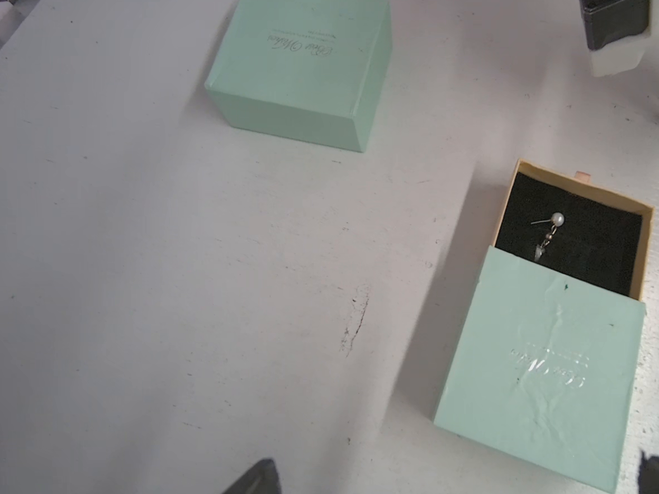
depth from camera for pixel (230, 298)
Measure in inches. 9.6 inches
depth from camera for pixel (535, 133)
Measure in inches. 9.3 inches
depth from camera for pixel (402, 61)
Measure in inches. 10.7 inches
depth from camera for pixel (52, 420)
Measure in inches. 9.6 inches
depth from camera for pixel (597, 123)
Measure in inches. 9.1 inches
depth from camera for pixel (29, 332)
Measure in inches. 10.3 inches
So how far away from us is pixel (641, 167) in this picture? Measure in inches. 8.5 inches
